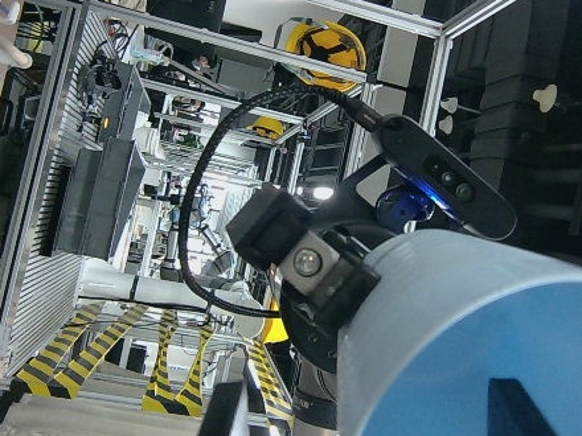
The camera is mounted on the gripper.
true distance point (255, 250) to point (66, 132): 6.4 feet
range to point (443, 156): 1.0 feet
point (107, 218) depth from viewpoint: 6.9 feet
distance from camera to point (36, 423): 10.0 feet
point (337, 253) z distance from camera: 0.6 feet
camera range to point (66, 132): 6.6 feet
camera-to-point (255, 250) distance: 0.7 feet
